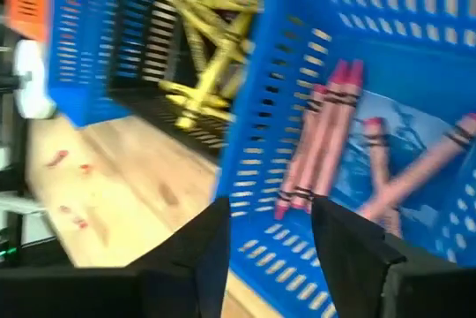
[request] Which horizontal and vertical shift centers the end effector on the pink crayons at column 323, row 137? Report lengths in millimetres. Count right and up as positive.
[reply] [32, 9]
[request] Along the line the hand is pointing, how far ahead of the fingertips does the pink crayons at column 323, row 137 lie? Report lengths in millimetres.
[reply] 63
